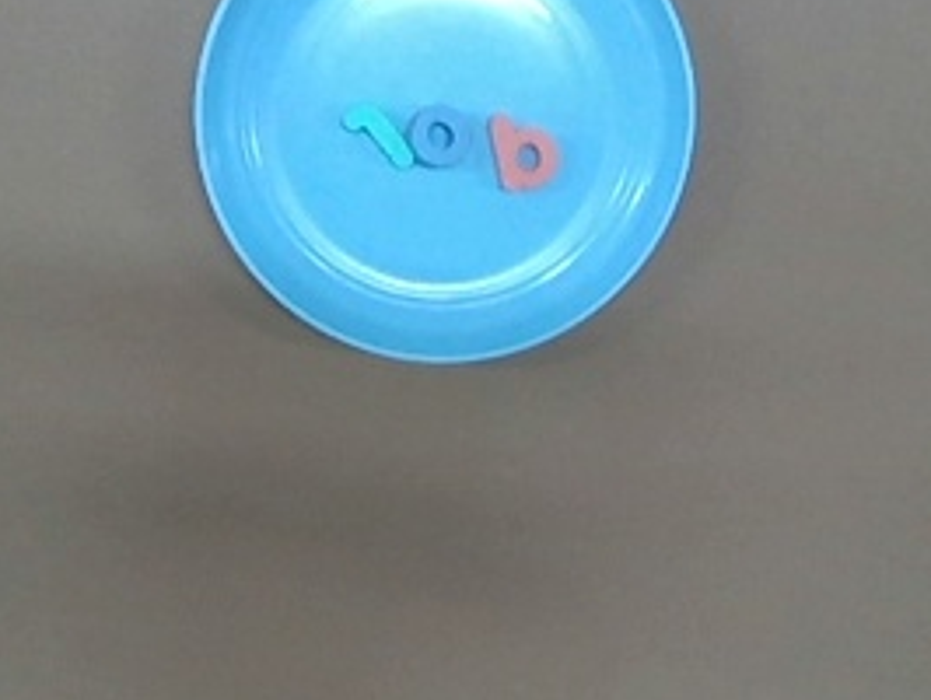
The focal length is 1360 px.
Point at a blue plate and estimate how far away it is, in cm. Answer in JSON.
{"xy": [446, 110], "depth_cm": 55.3}
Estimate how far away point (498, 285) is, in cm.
56.5
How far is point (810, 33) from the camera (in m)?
0.559
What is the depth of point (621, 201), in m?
0.558
